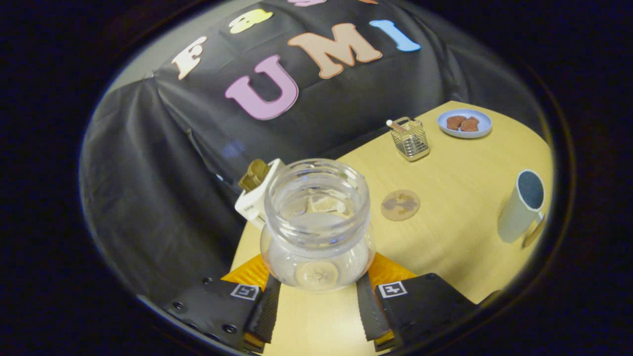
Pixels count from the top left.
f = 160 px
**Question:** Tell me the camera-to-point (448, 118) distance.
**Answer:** 392 mm

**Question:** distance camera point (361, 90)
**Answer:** 562 mm

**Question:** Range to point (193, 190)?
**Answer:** 563 mm

